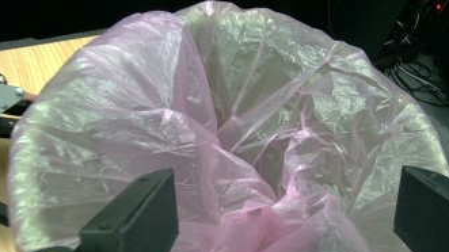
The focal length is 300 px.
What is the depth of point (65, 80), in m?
0.142
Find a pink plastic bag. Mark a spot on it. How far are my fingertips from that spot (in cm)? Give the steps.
Where the fingertips would meet: at (285, 179), depth ~ 11.2 cm
Pink plastic bag: at (261, 203), depth ~ 16.6 cm
Ahead = object depth - fingertip depth = 16.6 - 11.2 = 5.4 cm
Right of the fingertips ~ -1.0 cm
Down from the fingertips ~ 1.7 cm
Total distance = sqrt(ahead**2 + right**2 + down**2) = sqrt(5.4**2 + (-1.0)**2 + 1.7**2) = 5.7 cm
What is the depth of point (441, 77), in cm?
161.8
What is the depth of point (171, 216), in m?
0.088
